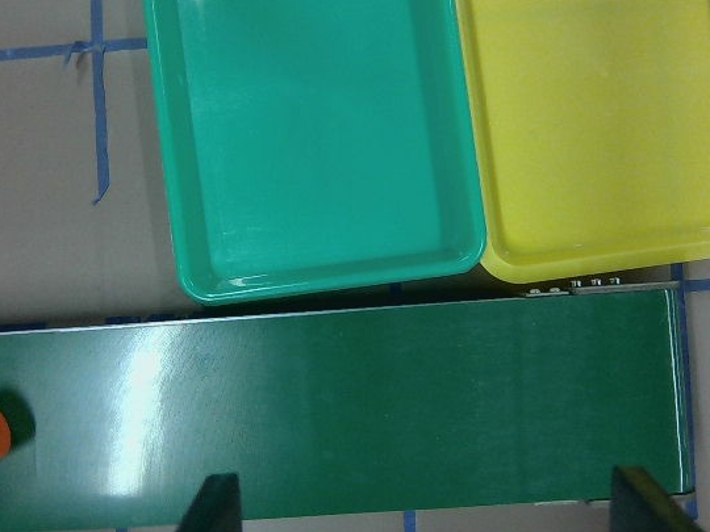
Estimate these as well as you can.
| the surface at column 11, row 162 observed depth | 53.5 cm. |
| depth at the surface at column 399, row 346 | 44.8 cm. |
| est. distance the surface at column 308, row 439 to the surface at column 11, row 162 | 35.0 cm. |
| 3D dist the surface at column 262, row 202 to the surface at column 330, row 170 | 6.4 cm. |
